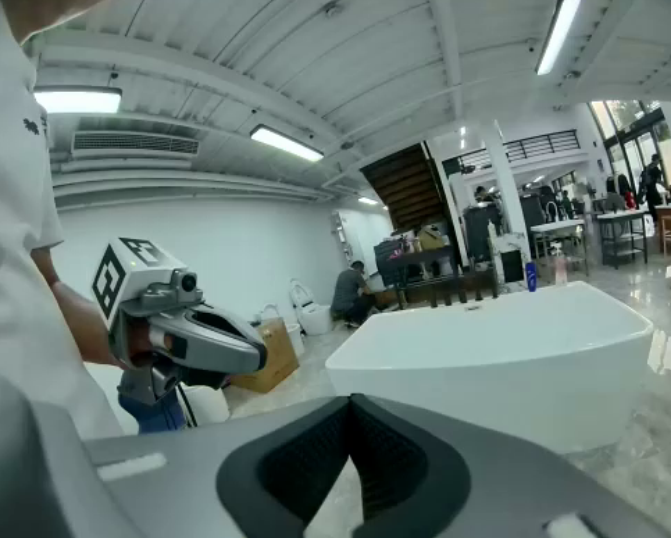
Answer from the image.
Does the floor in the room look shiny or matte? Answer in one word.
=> Shiny
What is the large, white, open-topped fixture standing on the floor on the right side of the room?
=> A bathtub
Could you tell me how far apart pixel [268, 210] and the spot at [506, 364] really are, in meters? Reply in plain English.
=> Roughly 3.93 m.
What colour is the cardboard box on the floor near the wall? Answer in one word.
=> Brown
